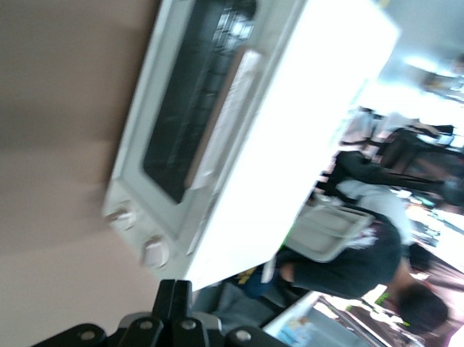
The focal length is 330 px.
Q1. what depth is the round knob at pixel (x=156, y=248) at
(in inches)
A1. 15.1 inches

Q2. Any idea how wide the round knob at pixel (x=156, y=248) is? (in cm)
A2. 2.9 centimetres

